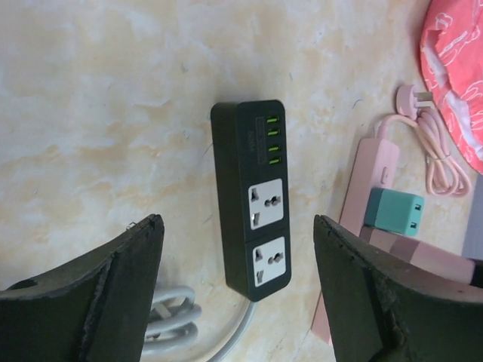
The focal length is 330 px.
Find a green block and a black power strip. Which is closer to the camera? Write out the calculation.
Green block: pixel (395, 207), depth ~ 31.7 cm
Black power strip: pixel (249, 122), depth ~ 23.0 cm
Comparison: 23.0 < 31.7
Answer: black power strip
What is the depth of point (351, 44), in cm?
33.2
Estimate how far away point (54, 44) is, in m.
0.18
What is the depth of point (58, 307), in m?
0.06
